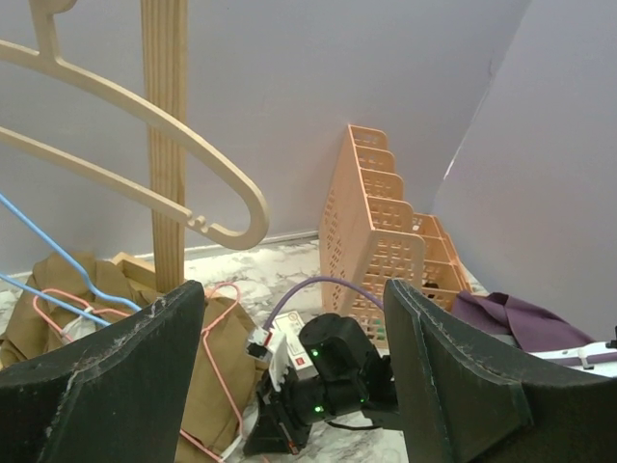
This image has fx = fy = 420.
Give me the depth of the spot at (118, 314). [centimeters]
68.3
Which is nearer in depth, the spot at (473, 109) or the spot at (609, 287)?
spot at (609, 287)
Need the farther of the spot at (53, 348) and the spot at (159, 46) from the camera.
spot at (53, 348)
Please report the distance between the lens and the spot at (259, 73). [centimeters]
68.3
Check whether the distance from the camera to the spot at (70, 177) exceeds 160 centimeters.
no
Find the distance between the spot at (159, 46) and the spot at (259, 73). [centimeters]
24.5
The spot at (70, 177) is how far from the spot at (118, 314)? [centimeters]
23.4
